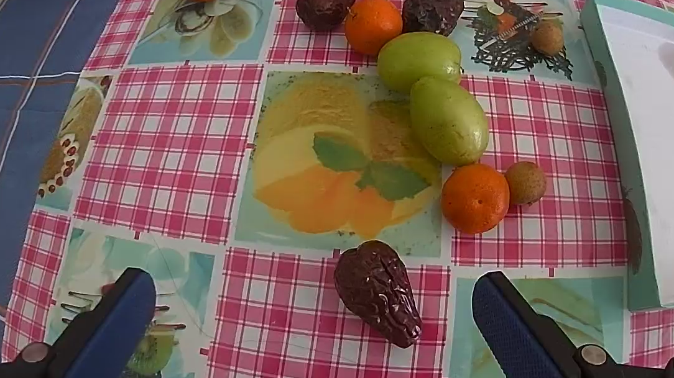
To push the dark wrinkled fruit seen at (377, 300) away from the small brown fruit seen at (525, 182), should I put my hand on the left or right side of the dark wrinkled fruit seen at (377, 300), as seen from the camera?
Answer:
right
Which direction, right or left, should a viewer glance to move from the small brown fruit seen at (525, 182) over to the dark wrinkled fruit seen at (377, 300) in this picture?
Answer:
left
